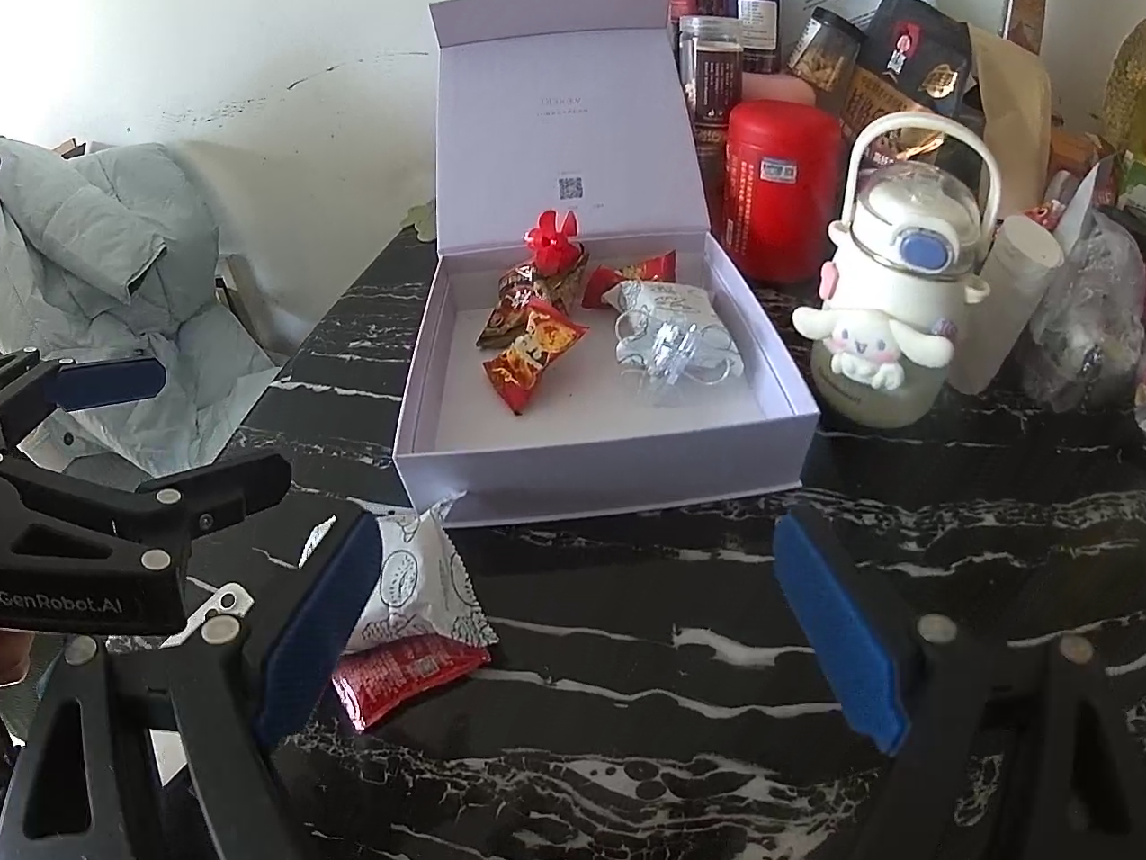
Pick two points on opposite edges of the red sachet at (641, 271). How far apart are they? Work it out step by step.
Real size ~ 7.8 cm
Opposite edges: (583, 292), (675, 260)
Size in the image = sqrt((675 - 583)**2 + (292 - 260)**2) = 97 px
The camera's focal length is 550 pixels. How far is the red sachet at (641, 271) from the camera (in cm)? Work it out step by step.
Distance = focal length * real size / size in the image = 550 * 7.8 / 97 = 44.2 cm
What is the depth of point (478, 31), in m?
0.456
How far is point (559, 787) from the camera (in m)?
0.184
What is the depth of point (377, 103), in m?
0.658
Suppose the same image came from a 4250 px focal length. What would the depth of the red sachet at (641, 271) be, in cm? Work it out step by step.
Distance = focal length * real size / size in the image = 4250 * 7.8 / 97 = 341.8 cm
